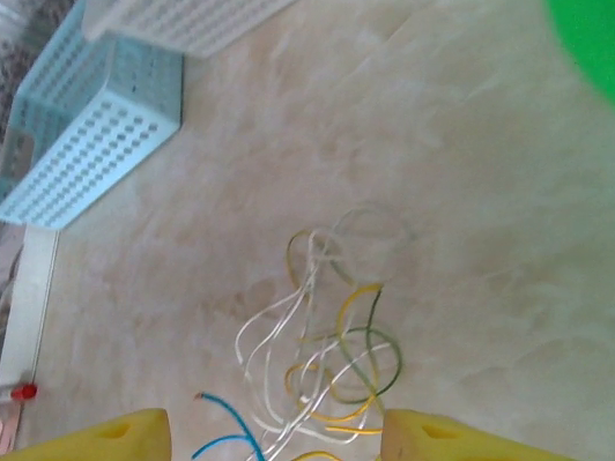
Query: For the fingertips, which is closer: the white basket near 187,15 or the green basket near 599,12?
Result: the green basket
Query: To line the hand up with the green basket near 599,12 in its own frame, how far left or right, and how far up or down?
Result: right by 5.4 inches / up by 3.3 inches
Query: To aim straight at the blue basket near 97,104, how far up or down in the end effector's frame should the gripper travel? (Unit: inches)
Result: 1 inch up
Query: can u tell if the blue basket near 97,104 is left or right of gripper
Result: left
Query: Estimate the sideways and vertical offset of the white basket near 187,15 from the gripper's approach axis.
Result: left by 2.6 inches / up by 3.6 inches
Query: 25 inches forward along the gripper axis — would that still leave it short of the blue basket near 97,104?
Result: nope
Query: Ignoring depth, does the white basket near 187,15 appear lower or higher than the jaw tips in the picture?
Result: higher
